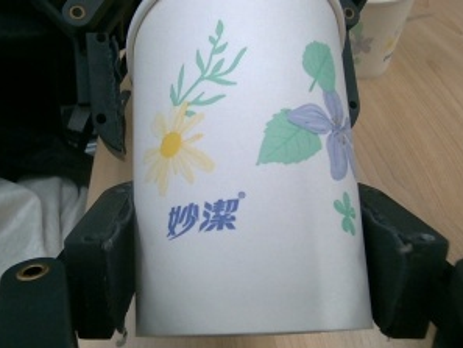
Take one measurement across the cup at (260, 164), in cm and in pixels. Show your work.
Actual size ≈ 5.5 cm
Endpoints: (135, 169), (351, 161)
Apparent size = √((351 - 135)² + (169 - 161)²) = 216 px
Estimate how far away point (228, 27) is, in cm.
8.1
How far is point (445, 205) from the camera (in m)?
0.240
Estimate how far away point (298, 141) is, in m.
0.076
